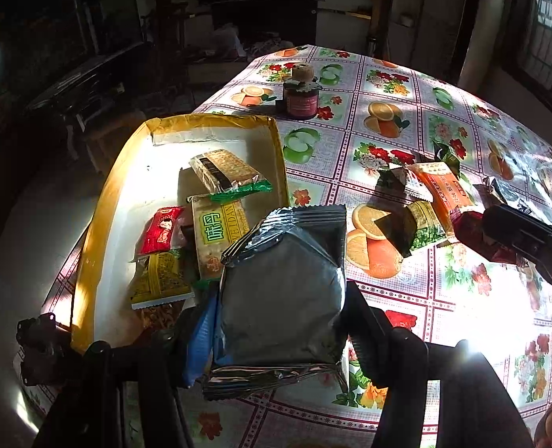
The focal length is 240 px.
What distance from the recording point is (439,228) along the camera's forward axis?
0.215 meters

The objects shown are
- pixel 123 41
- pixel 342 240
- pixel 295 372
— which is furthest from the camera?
pixel 123 41

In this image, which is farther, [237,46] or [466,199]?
[237,46]

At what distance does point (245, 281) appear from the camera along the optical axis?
107 millimetres

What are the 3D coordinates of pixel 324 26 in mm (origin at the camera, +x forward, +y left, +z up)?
(1688, -437, 1851)

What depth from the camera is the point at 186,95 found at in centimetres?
148.3

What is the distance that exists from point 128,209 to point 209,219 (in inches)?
4.72

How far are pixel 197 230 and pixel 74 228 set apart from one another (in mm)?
1571

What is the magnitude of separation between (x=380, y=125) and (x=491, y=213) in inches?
12.33

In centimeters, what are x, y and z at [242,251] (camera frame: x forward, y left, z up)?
(11.2, 1.6, -1.3)

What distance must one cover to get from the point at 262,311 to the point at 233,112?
1.188 feet

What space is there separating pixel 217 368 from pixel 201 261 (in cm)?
10.9

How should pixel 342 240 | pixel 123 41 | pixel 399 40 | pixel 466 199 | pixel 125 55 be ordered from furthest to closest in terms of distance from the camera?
pixel 123 41 → pixel 399 40 → pixel 125 55 → pixel 466 199 → pixel 342 240

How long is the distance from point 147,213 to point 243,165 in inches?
4.84

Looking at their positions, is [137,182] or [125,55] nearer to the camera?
[137,182]

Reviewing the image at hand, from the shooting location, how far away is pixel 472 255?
0.217 m

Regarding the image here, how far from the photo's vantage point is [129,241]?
9.02 inches

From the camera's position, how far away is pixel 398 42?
58.55 inches

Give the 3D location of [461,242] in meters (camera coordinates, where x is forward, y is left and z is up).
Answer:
(0.120, -0.115, -0.012)

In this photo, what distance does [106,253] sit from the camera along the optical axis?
205 mm

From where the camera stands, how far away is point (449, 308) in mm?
185

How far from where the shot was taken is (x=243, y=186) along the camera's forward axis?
222 mm

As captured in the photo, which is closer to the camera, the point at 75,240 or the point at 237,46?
the point at 75,240
